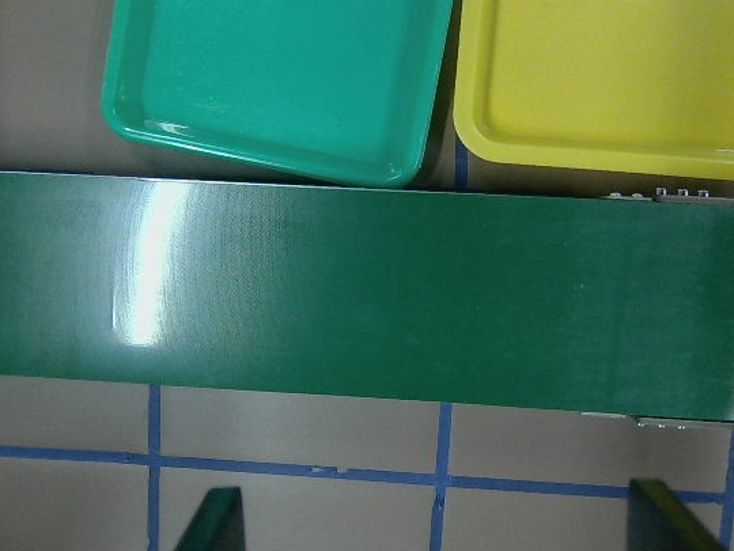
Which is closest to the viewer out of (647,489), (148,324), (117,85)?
(647,489)

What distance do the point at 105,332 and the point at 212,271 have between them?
9.2cm

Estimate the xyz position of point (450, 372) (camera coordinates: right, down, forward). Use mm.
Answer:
(59, 68, 446)

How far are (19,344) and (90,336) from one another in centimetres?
5.4

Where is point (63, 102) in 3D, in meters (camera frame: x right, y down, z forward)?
(-0.248, -0.141, 0.520)

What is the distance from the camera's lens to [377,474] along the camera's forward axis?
53.5 cm

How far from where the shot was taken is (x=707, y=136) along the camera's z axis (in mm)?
480

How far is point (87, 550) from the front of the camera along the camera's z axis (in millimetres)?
565

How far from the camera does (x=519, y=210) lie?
431 mm

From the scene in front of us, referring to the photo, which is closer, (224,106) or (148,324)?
(148,324)

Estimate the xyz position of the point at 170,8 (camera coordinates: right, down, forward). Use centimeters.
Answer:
(-15.6, -21.2, 50.4)

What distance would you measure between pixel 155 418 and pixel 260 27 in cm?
33.4

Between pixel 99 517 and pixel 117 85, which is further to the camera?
pixel 99 517

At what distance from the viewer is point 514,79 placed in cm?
48.8

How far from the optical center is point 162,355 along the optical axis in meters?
0.462

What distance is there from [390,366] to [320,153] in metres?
0.179

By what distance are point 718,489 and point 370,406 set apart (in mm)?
295

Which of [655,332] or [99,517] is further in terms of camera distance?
[99,517]

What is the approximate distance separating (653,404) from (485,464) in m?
0.151

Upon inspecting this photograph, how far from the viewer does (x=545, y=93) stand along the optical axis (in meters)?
0.487

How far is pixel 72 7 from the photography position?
0.512m

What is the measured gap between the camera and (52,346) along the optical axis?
0.468 meters

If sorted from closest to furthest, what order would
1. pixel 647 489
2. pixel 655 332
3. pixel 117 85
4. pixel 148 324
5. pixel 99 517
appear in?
pixel 647 489 < pixel 655 332 < pixel 148 324 < pixel 117 85 < pixel 99 517
